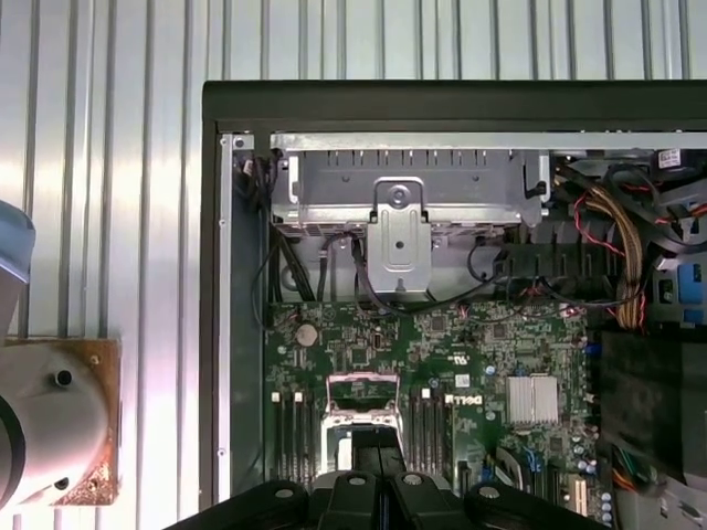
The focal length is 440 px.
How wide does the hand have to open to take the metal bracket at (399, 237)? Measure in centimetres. 4.8
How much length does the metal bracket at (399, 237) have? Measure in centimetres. 8.7
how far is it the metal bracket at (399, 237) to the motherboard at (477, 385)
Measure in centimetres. 17.4
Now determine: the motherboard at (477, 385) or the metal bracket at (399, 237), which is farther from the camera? motherboard
